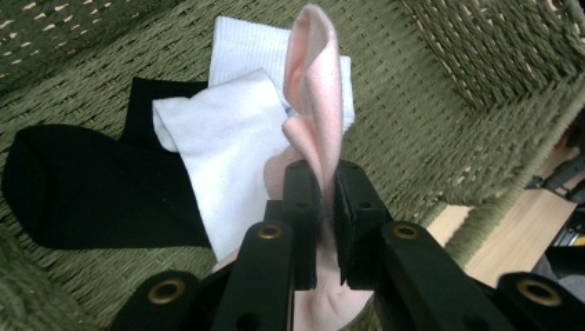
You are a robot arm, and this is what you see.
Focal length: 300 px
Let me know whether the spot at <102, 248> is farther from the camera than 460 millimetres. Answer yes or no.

No.

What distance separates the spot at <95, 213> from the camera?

About 194 millimetres.

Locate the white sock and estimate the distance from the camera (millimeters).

<228, 145>, 207 millimetres

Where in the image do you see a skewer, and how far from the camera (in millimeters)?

I don't see a skewer.

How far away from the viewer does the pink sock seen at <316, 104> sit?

About 93 millimetres.

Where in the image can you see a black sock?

<83, 186>

